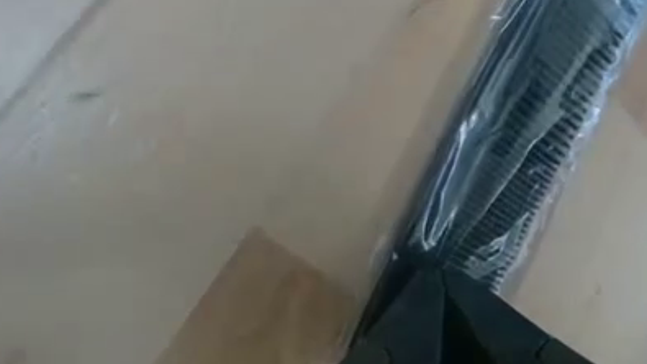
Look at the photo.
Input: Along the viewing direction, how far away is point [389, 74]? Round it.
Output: 0.10 meters
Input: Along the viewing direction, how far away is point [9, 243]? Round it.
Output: 0.09 meters
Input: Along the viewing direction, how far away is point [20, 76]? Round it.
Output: 0.09 meters
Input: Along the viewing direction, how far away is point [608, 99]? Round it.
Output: 0.12 meters
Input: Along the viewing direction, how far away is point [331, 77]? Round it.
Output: 0.10 meters
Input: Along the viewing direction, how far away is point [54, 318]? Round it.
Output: 0.09 meters
